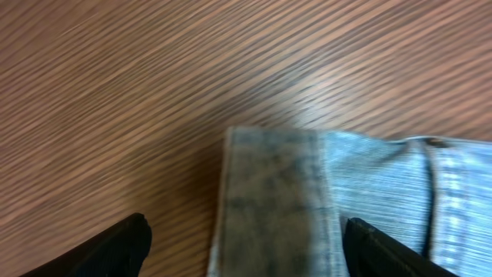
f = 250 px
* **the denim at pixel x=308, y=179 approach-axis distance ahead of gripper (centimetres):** 3.2
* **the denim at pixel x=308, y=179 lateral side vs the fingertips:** right
